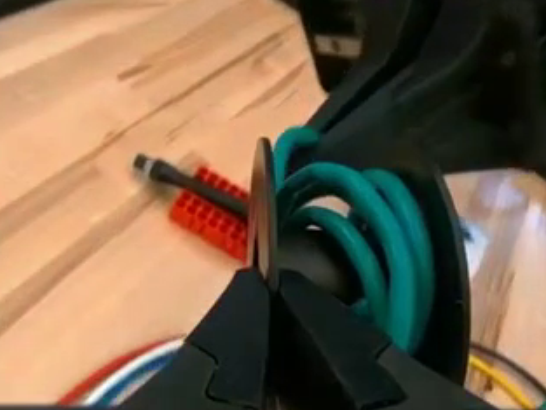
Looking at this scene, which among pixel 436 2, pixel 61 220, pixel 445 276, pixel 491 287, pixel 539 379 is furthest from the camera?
pixel 491 287

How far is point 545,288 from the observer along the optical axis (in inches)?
19.21

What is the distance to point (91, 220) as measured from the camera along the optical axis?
33.7cm

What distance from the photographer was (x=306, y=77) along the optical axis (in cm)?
55.0

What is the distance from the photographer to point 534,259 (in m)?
0.511

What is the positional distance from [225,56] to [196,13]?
2.63 inches

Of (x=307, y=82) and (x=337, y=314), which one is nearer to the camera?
(x=337, y=314)

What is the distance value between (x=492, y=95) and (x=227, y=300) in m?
0.136

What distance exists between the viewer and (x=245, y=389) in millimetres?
61

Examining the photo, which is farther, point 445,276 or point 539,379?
point 539,379

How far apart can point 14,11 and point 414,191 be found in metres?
0.411

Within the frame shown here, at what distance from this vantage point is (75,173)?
35.5 cm

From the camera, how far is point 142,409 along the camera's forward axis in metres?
0.056

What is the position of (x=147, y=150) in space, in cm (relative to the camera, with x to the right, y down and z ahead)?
(-9.0, -3.9, 39.6)

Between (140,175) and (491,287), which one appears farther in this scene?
(491,287)

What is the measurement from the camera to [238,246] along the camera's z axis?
1.180ft

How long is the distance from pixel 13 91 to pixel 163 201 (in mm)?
134

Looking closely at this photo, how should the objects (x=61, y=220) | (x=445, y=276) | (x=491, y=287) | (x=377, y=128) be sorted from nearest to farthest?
(x=445, y=276) < (x=377, y=128) < (x=61, y=220) < (x=491, y=287)

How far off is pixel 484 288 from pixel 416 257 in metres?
0.355

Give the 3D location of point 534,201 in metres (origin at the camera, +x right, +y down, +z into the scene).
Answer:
(0.249, -0.003, 0.574)

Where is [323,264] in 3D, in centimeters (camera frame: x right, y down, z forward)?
(1.1, 1.3, 12.9)

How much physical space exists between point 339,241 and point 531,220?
47.3 centimetres

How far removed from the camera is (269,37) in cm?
57.3
